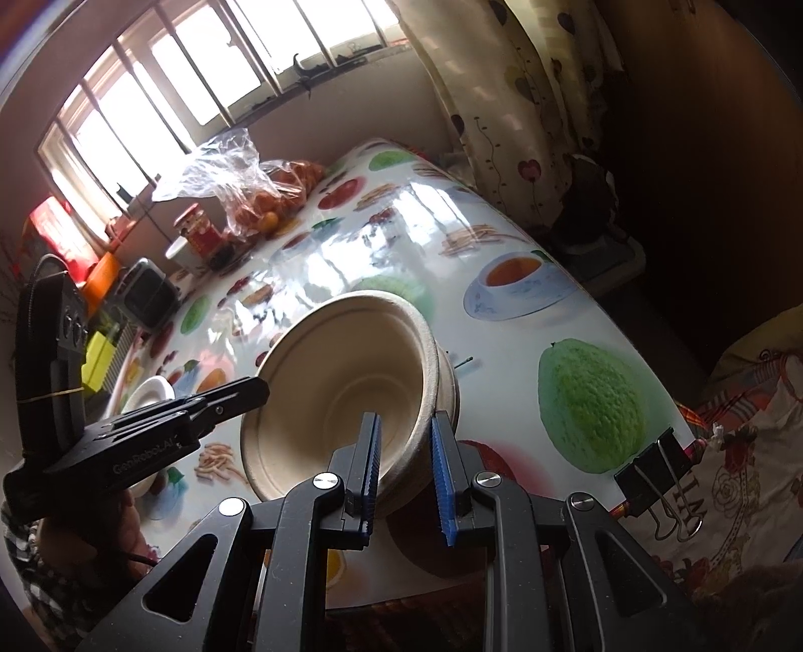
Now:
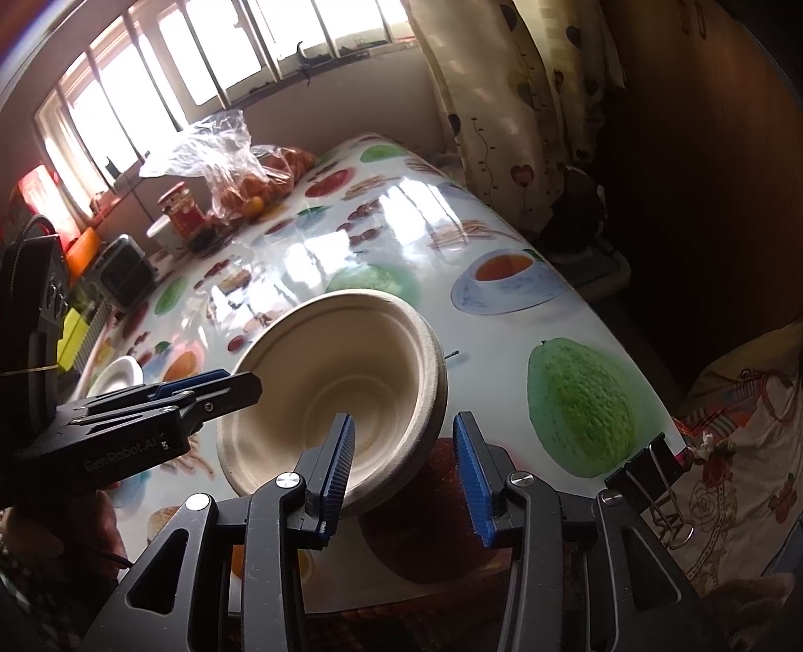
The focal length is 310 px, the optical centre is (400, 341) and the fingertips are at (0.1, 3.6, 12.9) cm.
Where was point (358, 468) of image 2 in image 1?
[381, 467]
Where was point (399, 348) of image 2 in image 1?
[407, 347]
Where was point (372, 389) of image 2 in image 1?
[389, 389]
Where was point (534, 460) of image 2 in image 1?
[544, 459]
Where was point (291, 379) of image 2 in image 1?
[312, 384]
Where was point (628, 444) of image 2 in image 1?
[636, 439]
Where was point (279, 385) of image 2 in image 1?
[300, 391]
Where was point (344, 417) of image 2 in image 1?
[372, 416]
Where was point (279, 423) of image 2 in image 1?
[302, 428]
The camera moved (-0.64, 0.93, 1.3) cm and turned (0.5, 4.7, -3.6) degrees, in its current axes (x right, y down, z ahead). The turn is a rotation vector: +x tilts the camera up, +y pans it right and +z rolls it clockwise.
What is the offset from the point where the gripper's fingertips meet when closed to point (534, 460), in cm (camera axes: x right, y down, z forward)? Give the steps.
Match in image 1: (544, 459)
Lens distortion: too large to triangulate
Estimated depth: about 14.9 cm
Right of the camera: about 7.3 cm
Down from the camera: about 6.5 cm
From the fingertips = (right, down, depth) - fingertips = (7.3, 6.5, 14.9) - (0.1, 3.6, 12.9) = (7.2, 2.9, 2.0) cm
Between the fingers? no
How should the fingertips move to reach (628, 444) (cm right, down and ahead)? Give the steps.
Match in image 1: (636, 439)
Lens distortion: noticeable, but triangulation still works here
Corrected for the turn = (636, 439) rotated by (-0.5, -4.7, 3.6) degrees = (593, 450)
Shift in x = 593 - 628 = -35 px
Pixels from centre = 593 - 400 = 193 px
Depth = (focal length * move right - pixels from centre * move ahead) / shift = (310 * (-0.64) - 193 * 1.3) / (-35) = (-198.4 - 250.9) / (-35) = -449.3 / (-35) = 12.8 cm
Right of the camera: about 12.4 cm
Down from the camera: about 5.6 cm
From the fingertips = (right, down, depth) - fingertips = (12.4, 5.6, 12.8) - (0.1, 3.6, 12.9) = (12.3, 2.0, -0.1) cm
Between the fingers? no
